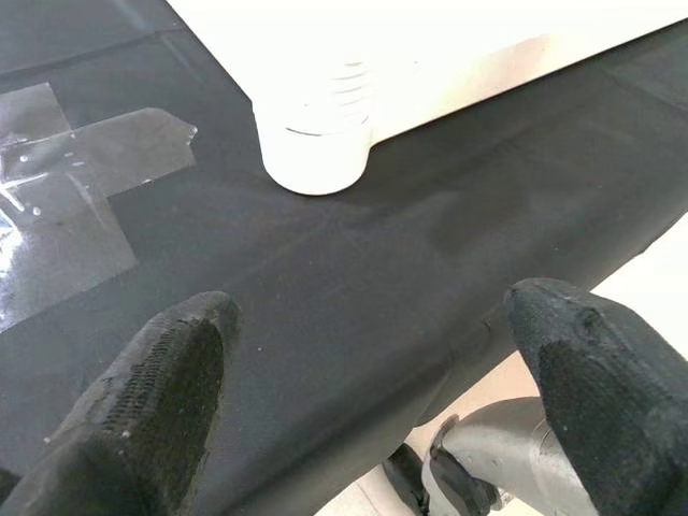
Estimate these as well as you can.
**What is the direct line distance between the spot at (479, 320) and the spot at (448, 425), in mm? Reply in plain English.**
The distance is about 335 millimeters.

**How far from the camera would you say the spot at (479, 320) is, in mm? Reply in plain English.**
201 millimeters, roughly.

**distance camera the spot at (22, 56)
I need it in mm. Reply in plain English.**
About 264 millimeters.

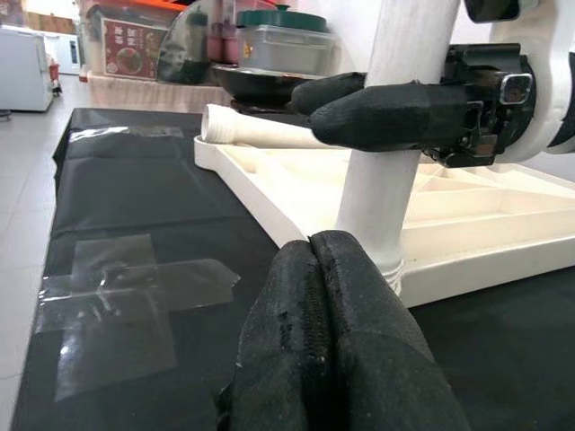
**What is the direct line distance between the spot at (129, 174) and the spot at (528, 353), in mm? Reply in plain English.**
The distance is about 429 millimeters.

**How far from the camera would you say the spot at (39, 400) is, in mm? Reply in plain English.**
176 millimeters, roughly.

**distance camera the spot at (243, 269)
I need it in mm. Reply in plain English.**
About 291 millimeters.

